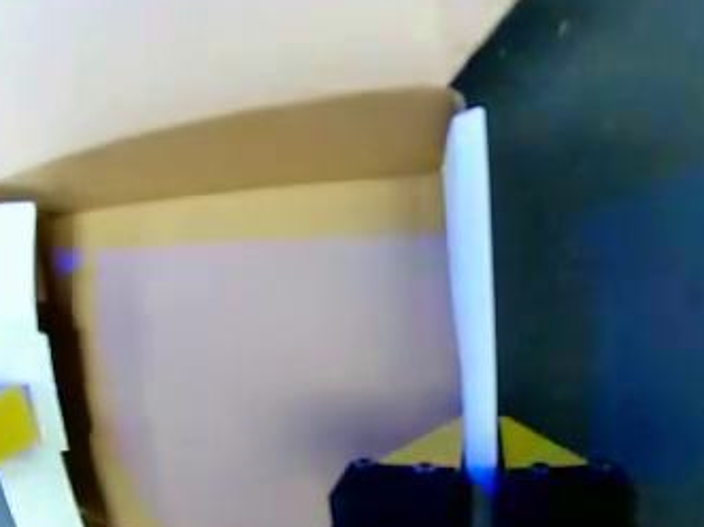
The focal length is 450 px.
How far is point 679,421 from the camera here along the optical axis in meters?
0.092

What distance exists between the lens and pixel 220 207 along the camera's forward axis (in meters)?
0.128

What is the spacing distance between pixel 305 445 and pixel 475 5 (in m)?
0.134

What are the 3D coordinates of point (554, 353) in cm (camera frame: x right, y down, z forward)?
(5.1, 2.4, 10.4)

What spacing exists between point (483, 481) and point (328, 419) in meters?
0.054

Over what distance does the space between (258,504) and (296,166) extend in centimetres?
10.1

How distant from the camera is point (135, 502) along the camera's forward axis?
5.62 inches

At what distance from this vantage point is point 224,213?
0.128 metres

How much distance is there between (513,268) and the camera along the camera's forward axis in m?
0.107

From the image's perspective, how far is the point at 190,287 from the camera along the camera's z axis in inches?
5.19

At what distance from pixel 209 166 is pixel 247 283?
0.115ft

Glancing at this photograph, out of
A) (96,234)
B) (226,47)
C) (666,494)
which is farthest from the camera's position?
(96,234)

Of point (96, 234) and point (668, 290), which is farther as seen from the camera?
point (96, 234)

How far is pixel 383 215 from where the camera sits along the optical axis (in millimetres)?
114

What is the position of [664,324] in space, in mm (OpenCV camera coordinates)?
(80, 17, 94)

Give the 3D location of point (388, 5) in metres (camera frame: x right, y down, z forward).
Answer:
(0.006, -0.073, 0.111)

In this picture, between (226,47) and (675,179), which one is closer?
(675,179)

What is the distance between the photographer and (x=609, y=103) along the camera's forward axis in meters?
0.101

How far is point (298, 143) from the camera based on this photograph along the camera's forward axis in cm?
9.2

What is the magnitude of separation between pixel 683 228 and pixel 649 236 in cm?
1.1

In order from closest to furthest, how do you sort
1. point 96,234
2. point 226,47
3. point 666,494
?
1. point 666,494
2. point 226,47
3. point 96,234

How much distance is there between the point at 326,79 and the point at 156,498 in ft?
0.500

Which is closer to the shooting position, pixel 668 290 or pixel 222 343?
pixel 668 290
